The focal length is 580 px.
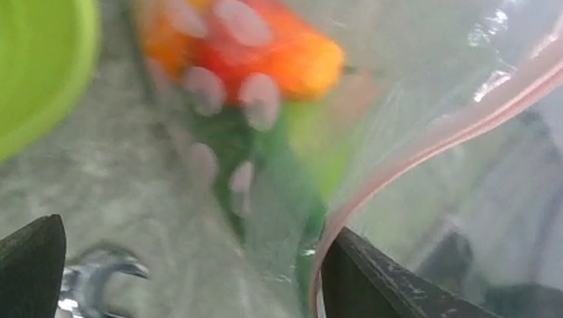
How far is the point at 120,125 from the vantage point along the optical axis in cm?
34.3

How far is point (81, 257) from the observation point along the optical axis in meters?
0.32

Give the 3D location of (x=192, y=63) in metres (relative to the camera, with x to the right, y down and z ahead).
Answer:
(-0.045, -0.048, 0.285)

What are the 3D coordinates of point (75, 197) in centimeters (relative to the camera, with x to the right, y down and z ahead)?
(-12.0, 2.2, 32.1)

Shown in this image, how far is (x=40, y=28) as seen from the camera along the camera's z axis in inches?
10.91

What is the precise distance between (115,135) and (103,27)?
0.07 metres

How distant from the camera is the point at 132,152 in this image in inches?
13.63

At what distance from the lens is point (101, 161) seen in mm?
333

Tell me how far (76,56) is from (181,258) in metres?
0.16

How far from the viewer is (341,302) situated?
125 millimetres

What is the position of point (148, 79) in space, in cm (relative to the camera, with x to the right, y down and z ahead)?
(-8.5, -5.1, 35.7)

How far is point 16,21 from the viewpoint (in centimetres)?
29.0

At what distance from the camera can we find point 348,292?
12.0 centimetres

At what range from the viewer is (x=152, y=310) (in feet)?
1.13
